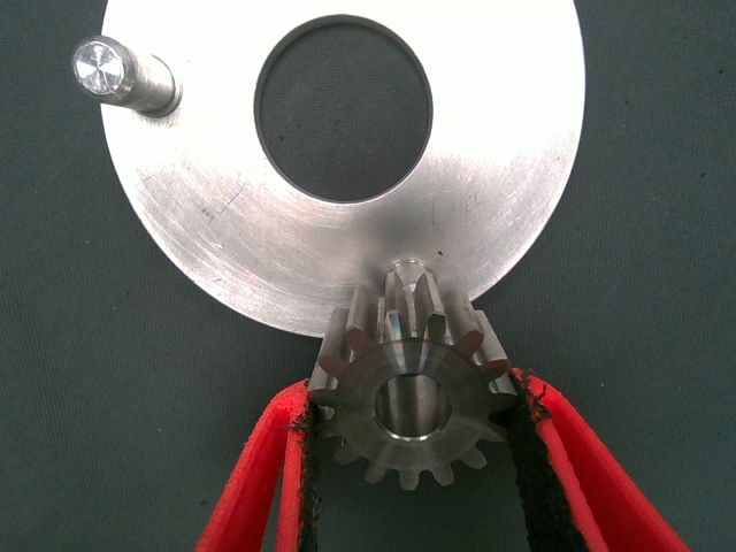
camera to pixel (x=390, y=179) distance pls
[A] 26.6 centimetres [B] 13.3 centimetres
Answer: [B] 13.3 centimetres
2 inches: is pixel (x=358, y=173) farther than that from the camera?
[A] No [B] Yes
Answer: [B] Yes
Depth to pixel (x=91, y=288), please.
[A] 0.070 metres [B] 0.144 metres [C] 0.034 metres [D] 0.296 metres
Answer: [B] 0.144 metres
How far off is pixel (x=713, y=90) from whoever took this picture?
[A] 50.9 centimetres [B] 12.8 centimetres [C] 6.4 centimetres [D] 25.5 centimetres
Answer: [B] 12.8 centimetres
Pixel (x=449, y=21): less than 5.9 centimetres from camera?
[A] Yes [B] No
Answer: [B] No
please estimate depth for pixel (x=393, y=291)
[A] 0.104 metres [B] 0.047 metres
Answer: [A] 0.104 metres
